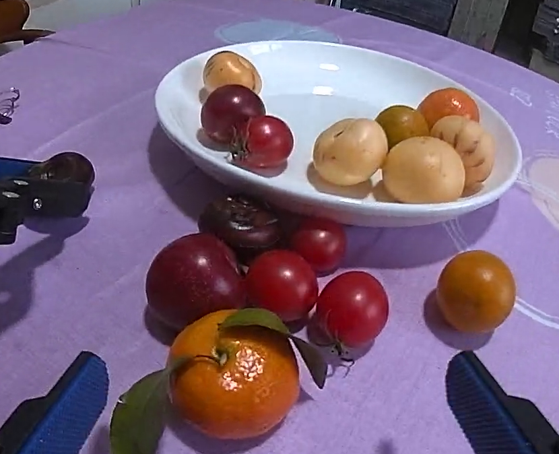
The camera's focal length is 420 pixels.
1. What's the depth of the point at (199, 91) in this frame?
30.8 cm
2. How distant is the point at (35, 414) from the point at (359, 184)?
21.0 cm
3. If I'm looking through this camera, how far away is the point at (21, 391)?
14.1 cm
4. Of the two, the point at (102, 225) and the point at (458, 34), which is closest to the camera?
the point at (102, 225)
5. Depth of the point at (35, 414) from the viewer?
7.2 cm
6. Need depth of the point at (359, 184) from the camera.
24.4 cm
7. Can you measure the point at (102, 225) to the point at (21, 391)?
10.6 cm
